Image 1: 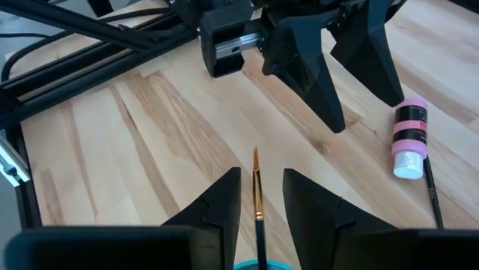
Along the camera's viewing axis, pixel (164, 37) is 40 cm out.
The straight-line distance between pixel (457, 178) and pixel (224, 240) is 33 cm.
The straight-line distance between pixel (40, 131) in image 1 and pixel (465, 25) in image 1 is 69 cm.
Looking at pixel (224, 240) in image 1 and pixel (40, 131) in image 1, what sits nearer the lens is pixel (224, 240) in image 1.
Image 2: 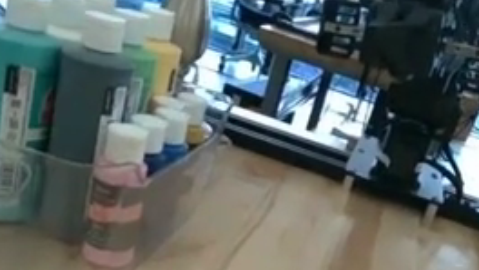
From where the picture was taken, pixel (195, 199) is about 53 cm away.
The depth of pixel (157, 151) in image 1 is 32 cm.
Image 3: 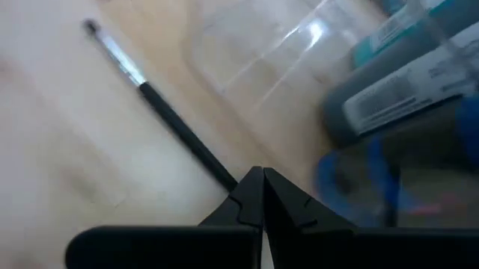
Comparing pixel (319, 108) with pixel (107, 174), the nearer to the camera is pixel (107, 174).
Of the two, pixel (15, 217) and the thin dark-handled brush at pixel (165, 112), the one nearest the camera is pixel (15, 217).
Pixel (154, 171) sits 9 cm from the camera.
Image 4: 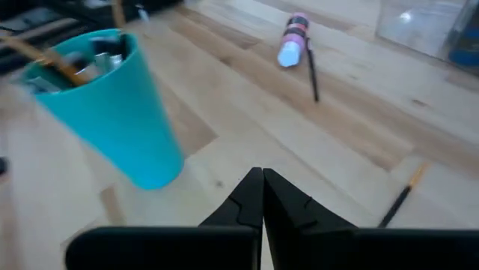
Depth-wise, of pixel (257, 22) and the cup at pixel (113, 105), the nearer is the cup at pixel (113, 105).
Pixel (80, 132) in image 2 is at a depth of 43 cm.
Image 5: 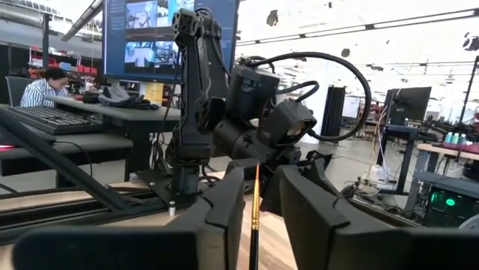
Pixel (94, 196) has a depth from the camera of 39 cm.
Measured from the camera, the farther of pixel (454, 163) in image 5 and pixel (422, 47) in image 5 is pixel (422, 47) in image 5.
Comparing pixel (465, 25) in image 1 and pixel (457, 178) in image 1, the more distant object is pixel (465, 25) in image 1.
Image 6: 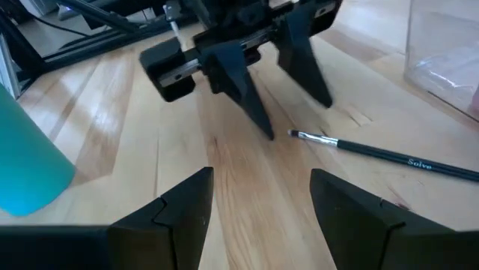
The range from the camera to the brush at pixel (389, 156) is 16 cm.
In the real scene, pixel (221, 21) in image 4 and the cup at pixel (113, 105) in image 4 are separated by 36 cm, point to point.
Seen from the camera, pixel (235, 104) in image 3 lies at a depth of 11 cm.
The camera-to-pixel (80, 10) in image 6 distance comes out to 47 cm.
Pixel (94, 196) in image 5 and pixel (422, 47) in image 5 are 527 cm apart.
